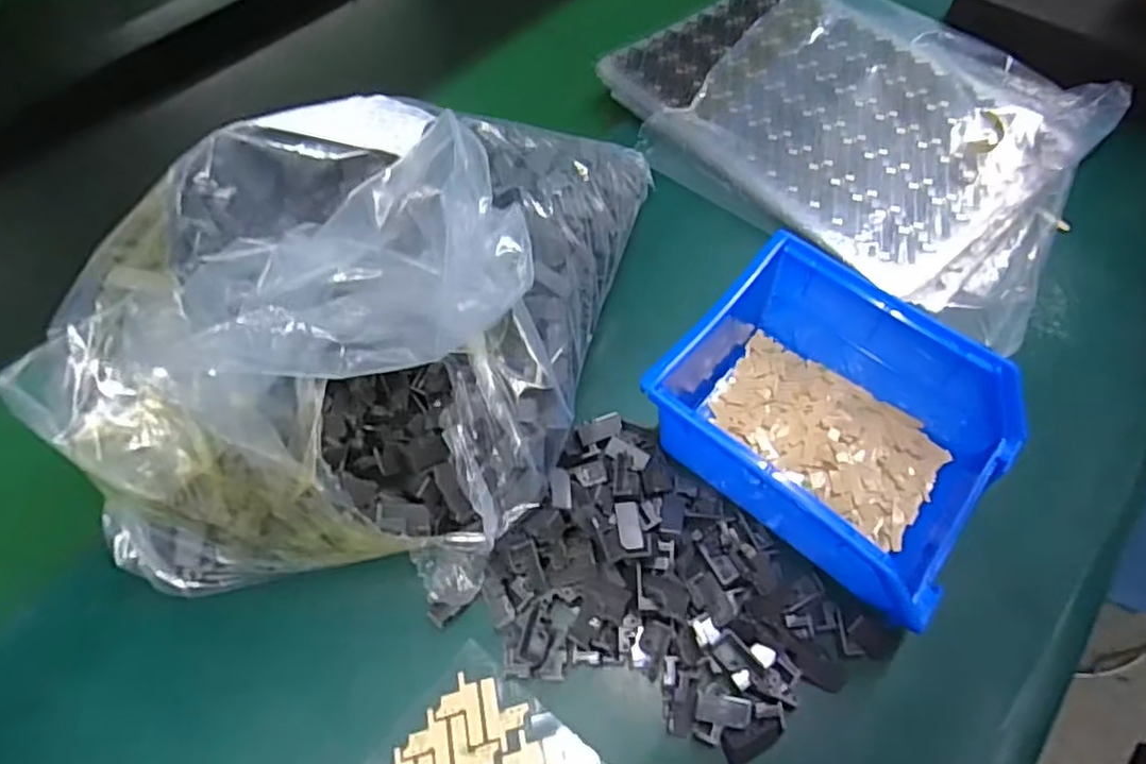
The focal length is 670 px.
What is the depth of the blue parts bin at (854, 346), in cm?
29.8
